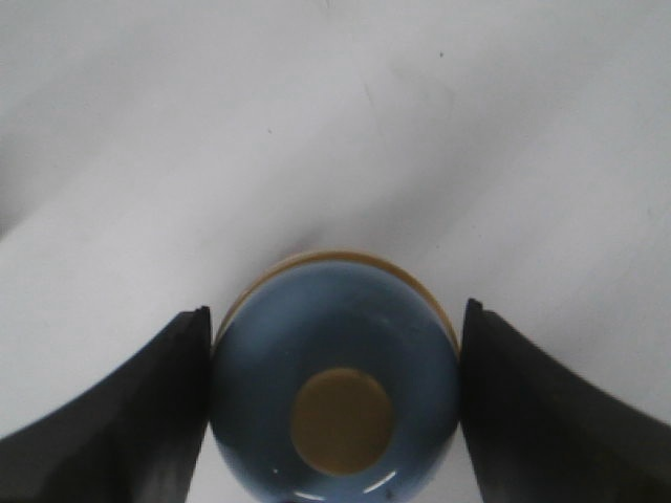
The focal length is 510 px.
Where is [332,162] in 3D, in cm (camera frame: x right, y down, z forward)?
(-0.1, -2.6, 20.8)

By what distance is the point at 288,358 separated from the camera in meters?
0.10

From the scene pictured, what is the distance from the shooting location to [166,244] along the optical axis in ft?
0.66

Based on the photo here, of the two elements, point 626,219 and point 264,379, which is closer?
point 264,379

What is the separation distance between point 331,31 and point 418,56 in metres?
0.04

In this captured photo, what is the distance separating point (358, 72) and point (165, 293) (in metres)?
0.12

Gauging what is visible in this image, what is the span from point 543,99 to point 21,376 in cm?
23.3

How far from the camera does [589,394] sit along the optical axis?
0.263 feet

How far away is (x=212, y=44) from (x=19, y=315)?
0.13m

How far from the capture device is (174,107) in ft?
0.68

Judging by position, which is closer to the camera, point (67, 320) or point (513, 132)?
point (67, 320)

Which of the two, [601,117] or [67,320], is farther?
[601,117]

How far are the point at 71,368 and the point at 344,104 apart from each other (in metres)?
0.15

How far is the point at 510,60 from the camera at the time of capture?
0.22 m

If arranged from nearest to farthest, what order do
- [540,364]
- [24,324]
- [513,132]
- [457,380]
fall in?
[540,364] → [457,380] → [24,324] → [513,132]

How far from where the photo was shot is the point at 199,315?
4.42 inches

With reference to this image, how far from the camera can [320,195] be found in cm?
20.6

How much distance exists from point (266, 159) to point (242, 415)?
0.407 ft

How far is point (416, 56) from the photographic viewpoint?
21.7 centimetres

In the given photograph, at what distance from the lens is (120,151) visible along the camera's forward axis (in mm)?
204

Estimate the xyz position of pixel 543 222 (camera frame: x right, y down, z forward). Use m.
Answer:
(0.085, -0.002, 0.211)

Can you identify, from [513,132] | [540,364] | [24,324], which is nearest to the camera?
[540,364]

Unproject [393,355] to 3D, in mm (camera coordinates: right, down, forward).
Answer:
(11, 25, 100)
